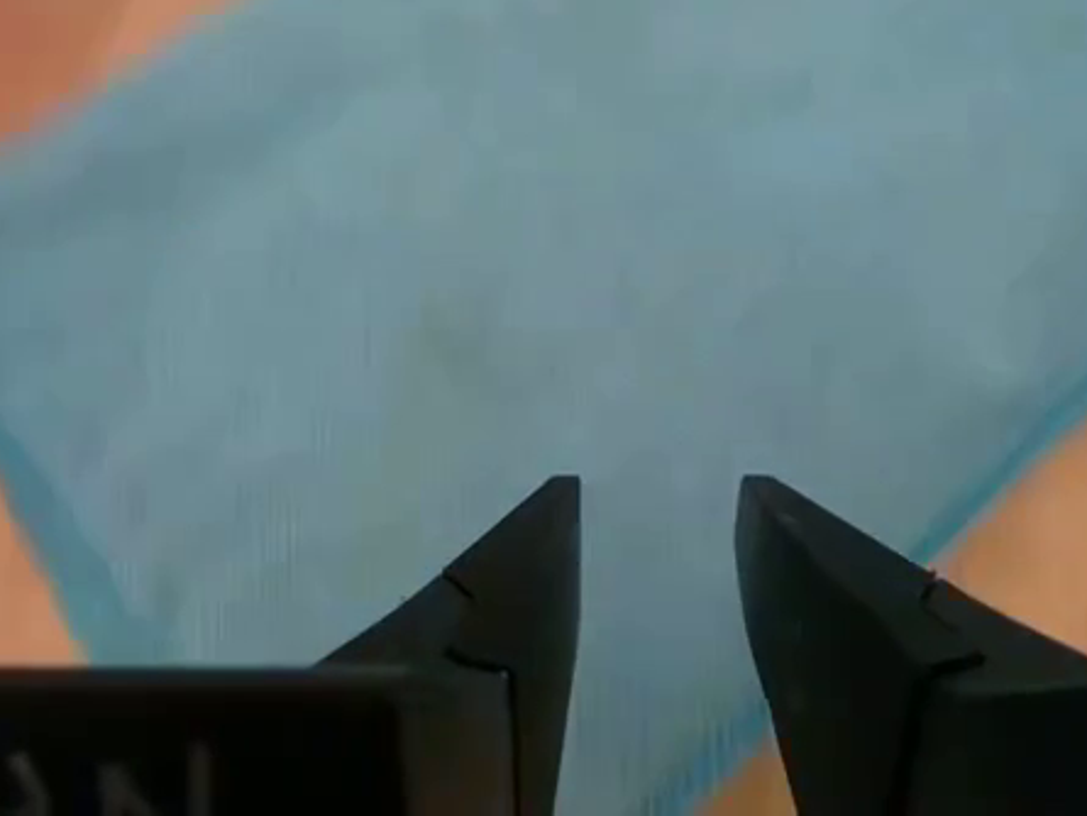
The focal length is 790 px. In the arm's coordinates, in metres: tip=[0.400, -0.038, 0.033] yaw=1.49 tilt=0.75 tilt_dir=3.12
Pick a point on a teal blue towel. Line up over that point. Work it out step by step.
Teal blue towel: pixel (650, 213)
Spot straight below the gripper: (652, 569)
Gap right in the picture ≈ 0.003 m
Gap up in the picture ≈ 0.074 m
Picture right, in the arm's axes = (cos(yaw), sin(yaw)) = (cos(1.49), sin(1.49)) = (0.081, 0.997)
Picture up, in the arm's axes = (-sin(yaw), cos(yaw)) = (-0.997, 0.081)
Move = gap right * picture right + gap up * picture up = 0.003 * (0.081, 0.997) + 0.074 * (-0.997, 0.081) = (-0.074, 0.009) m
Target = tip + move = (0.400, -0.038) + (-0.074, 0.009) = (0.326, -0.029) m
Length of the move = sqrt((-0.074)^2 + 0.009^2) = 0.075 m
Lined up already (within 0.02 m)? 0.075 >= 0.02, so no
